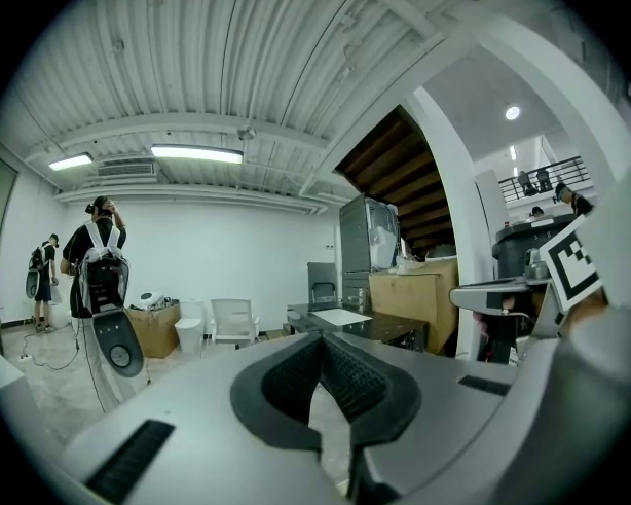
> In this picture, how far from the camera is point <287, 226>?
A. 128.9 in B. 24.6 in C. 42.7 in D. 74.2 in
A
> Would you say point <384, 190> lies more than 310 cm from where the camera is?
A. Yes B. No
B
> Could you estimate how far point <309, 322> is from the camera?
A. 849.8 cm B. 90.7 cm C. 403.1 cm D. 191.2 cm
B
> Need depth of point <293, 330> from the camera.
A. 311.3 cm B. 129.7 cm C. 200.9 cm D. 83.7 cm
B
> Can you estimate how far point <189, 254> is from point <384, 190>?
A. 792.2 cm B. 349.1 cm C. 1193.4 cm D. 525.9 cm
B
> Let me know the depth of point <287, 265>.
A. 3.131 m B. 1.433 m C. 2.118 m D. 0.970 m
A
